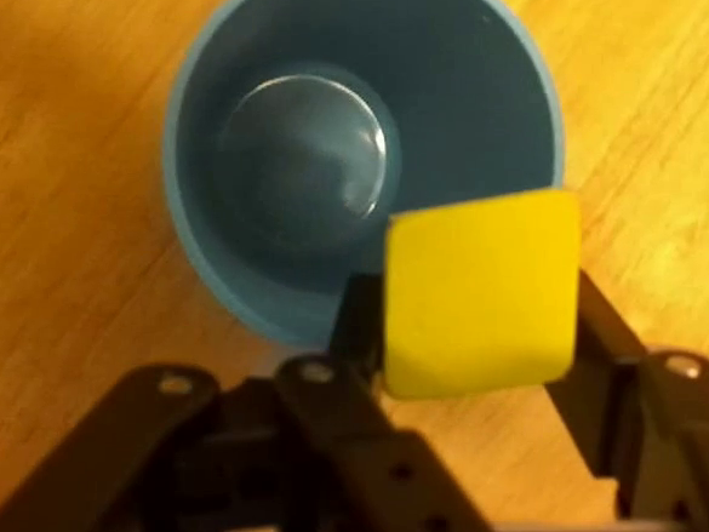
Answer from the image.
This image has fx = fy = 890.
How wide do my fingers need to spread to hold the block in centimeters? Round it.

3

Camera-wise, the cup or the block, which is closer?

block

